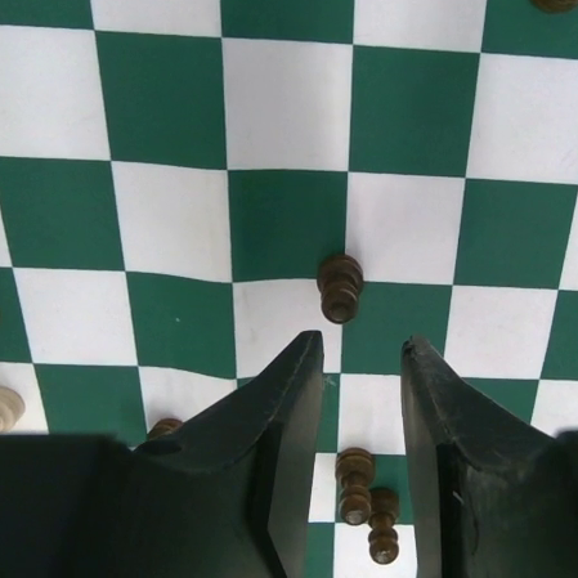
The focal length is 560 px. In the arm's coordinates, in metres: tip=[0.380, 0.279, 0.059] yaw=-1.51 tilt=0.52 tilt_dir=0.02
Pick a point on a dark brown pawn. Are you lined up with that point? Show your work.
Dark brown pawn: pixel (340, 278)
Spot straight below the gripper: (357, 314)
Gap right in the picture: about -0.006 m
Gap up in the picture: about 0.007 m
Picture right, in the arm's axes = (cos(yaw), sin(yaw)) = (cos(-1.51), sin(-1.51)) = (0.061, -0.998)
Picture up, in the arm's axes = (-sin(yaw), cos(yaw)) = (0.998, 0.061)
Move = gap right * picture right + gap up * picture up = -0.006 * (0.061, -0.998) + 0.007 * (0.998, 0.061) = (0.007, 0.006) m
New position = tip + move = (0.380, 0.279) + (0.007, 0.006) = (0.387, 0.285) m
Distance to move = sqrt(0.007^2 + 0.006^2) = 0.009 m
Lined up (within 0.02 m)? 0.009 < 0.02, so yes
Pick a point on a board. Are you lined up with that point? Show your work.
Board: pixel (214, 121)
Spot straight below the gripper: (357, 314)
Gap right in the picture: about -0.043 m
Gap up in the picture: about 0.055 m
Picture right, in the arm's axes = (cos(yaw), sin(yaw)) = (cos(-1.51), sin(-1.51)) = (0.061, -0.998)
Picture up, in the arm's axes = (-sin(yaw), cos(yaw)) = (0.998, 0.061)
Move = gap right * picture right + gap up * picture up = -0.043 * (0.061, -0.998) + 0.055 * (0.998, 0.061) = (0.052, 0.046) m
New position = tip + move = (0.380, 0.279) + (0.052, 0.046) = (0.432, 0.325) m
Distance to move = sqrt(0.052^2 + 0.046^2) = 0.069 m
Lined up (within 0.02 m)? 0.069 >= 0.02, so no
